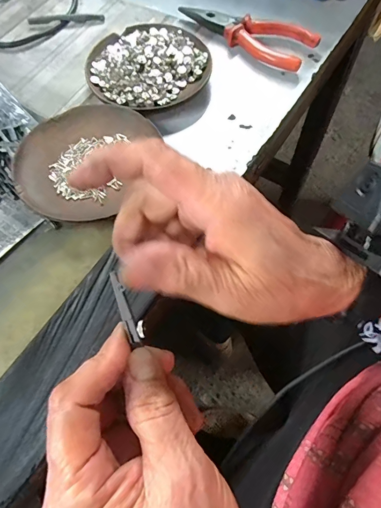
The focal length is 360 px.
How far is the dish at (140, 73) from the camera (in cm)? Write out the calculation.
Opposite edges: (84, 68), (212, 67)
Real span parallel to the image plane ≈ 11.9 cm
Span in the image = √((212 - 84)² + (68 - 67)²) = 128 px
Depth = focal length · real span / span in the image = 360 · 11.9 / 128 = 33.5 cm
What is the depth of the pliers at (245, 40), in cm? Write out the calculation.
Opposite edges: (178, 11), (301, 60)
Real span parallel to the image plane ≈ 13.3 cm
Span in the image = √((301 - 178)² + (60 - 11)²) = 132 px
Depth = focal length · real span / span in the image = 360 · 13.3 / 132 = 36.3 cm
